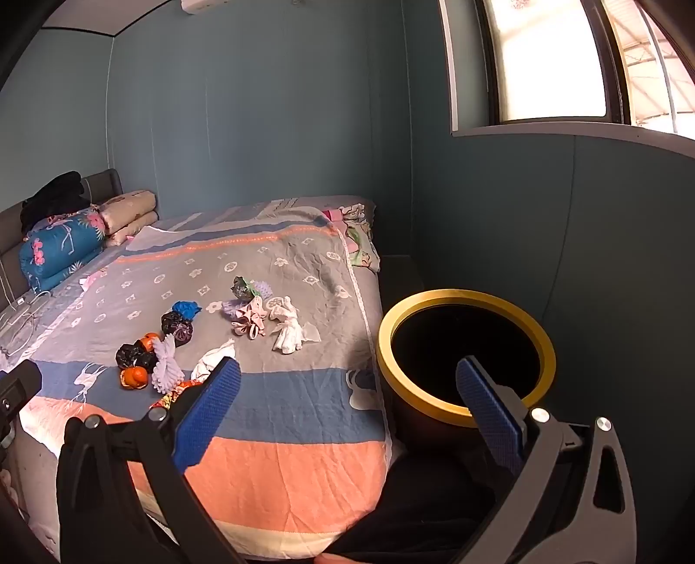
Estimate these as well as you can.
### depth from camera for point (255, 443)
Seen from the camera, point (255, 443) lies at a depth of 27.9 centimeters.

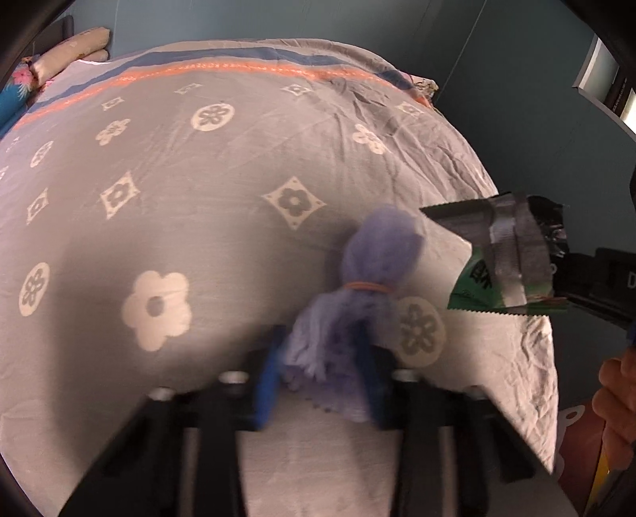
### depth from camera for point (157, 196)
Seen from the camera, point (157, 196) lies at a depth of 14.7 centimeters.

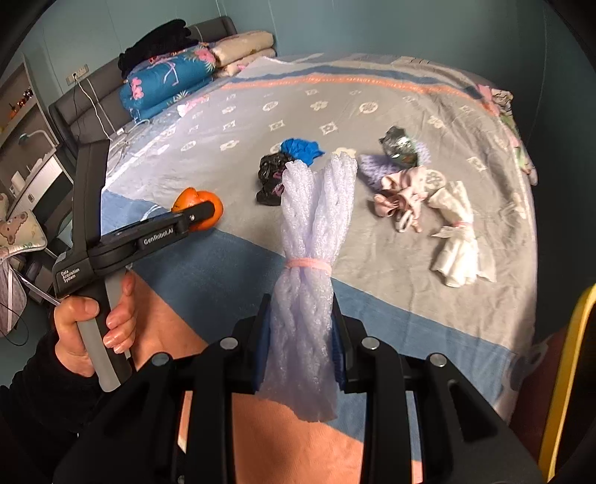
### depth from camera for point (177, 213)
Seen from the camera, point (177, 213) lies at a depth of 16.9 centimeters.

